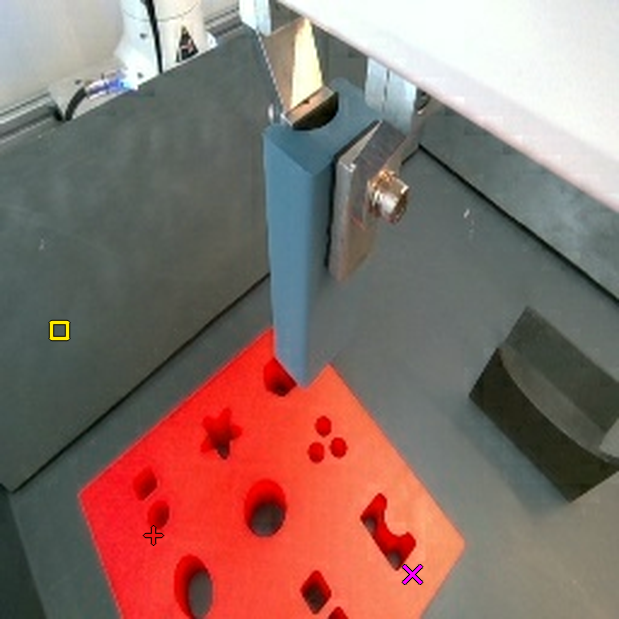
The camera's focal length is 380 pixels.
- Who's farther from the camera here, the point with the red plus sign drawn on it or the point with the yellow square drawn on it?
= point with the yellow square drawn on it
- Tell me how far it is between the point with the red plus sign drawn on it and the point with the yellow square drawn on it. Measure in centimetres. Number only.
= 18.1
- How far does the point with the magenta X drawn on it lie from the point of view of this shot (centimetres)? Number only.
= 29.2
